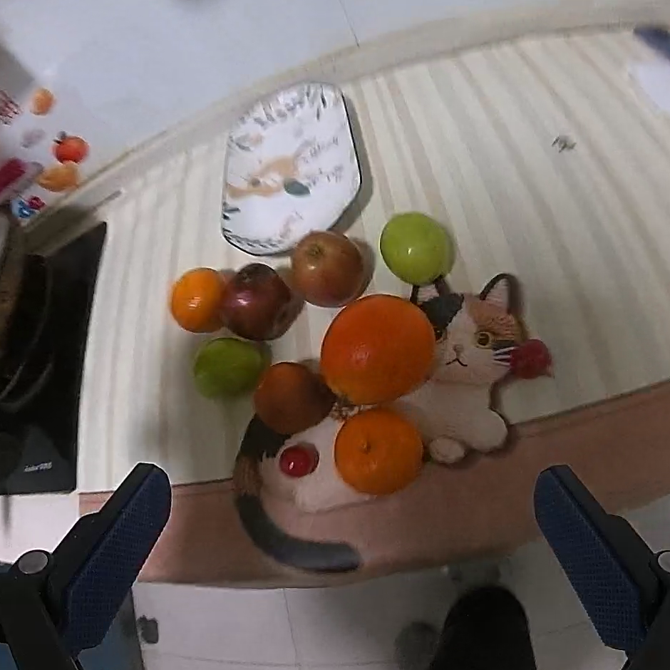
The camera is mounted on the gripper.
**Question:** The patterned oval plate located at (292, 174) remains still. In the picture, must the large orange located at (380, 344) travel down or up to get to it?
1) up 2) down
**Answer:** 1

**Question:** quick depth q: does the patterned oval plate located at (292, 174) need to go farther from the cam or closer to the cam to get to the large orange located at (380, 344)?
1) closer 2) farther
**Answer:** 1

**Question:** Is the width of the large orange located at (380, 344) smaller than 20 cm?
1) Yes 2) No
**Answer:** 1

